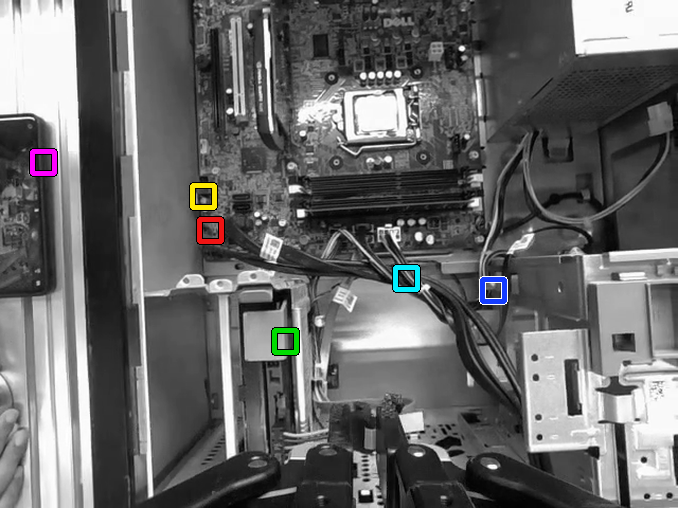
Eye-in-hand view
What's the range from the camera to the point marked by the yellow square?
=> The distance from the camera to the point marked by the yellow square comes out to 359 millimeters.
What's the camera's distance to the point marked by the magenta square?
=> From the lens, the point marked by the magenta square is about 382 millimeters away.
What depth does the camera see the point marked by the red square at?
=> The camera sees the point marked by the red square at a depth of 357 millimeters.
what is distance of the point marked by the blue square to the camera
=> From where the picture was taken, the point marked by the blue square is about 336 millimeters away.
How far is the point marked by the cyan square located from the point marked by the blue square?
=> From the point marked by the cyan square to the point marked by the blue square it is 82 millimeters.
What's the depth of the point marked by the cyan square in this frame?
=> The range from the camera to the point marked by the cyan square is 303 millimeters.
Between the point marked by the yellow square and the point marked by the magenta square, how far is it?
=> In the real scene, the point marked by the magenta square and the point marked by the yellow square are separated by 162 millimeters, point to point.
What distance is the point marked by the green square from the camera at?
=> In this image, the depth of the point marked by the green square is roughly 224 millimeters.
